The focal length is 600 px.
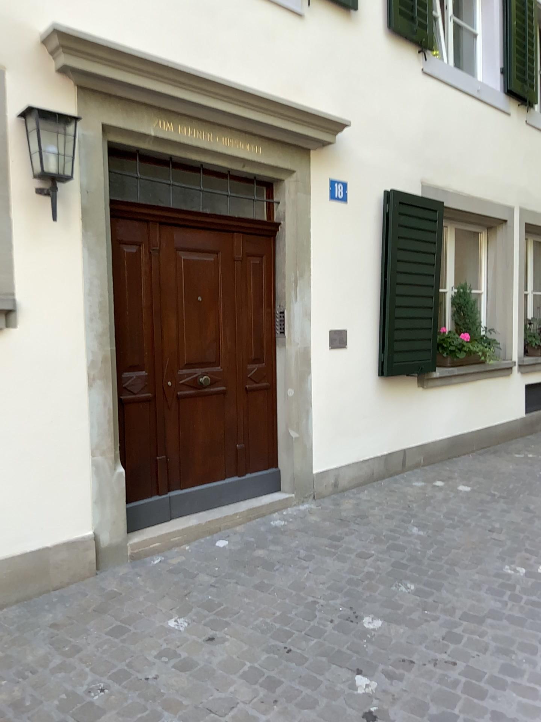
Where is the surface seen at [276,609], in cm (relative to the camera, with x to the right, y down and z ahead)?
(2, 121, 290)

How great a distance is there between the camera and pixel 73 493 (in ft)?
10.5

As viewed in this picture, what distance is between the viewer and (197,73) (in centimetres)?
346

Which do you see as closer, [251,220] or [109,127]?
[109,127]

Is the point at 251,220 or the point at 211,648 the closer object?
the point at 211,648

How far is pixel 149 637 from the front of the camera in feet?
8.73

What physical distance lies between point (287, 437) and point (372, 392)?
0.94m

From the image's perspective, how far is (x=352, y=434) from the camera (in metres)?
4.84

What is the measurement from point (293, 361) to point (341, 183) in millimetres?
1426

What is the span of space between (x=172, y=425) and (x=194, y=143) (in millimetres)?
1761

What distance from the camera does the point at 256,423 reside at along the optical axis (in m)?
4.36

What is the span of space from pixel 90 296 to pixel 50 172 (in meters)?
0.66

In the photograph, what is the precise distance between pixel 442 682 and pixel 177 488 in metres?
2.06

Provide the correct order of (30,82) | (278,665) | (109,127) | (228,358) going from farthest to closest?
(228,358) → (109,127) → (30,82) → (278,665)

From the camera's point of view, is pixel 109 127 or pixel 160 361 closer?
pixel 109 127

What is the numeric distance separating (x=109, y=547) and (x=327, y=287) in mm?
2365

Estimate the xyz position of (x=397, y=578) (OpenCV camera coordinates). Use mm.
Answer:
(673, 1174, 3215)

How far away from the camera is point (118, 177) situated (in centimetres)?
344

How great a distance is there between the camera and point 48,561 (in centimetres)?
309

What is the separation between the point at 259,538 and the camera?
3736mm

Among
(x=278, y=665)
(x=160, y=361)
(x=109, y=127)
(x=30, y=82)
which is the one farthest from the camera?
(x=160, y=361)

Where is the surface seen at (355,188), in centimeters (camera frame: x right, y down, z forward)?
(66, -134, 475)

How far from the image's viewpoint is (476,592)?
10.1 ft
